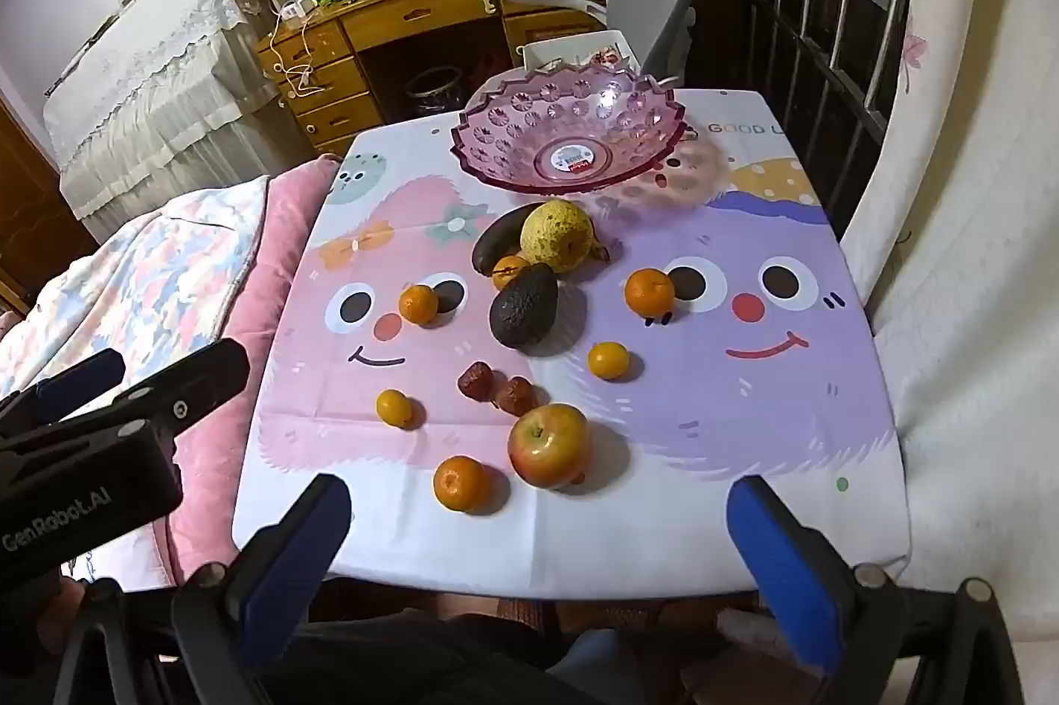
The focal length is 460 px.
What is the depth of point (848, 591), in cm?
6.7
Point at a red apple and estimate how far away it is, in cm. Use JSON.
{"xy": [551, 436], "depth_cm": 32.4}
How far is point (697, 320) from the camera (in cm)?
40.7
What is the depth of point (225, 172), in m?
1.388
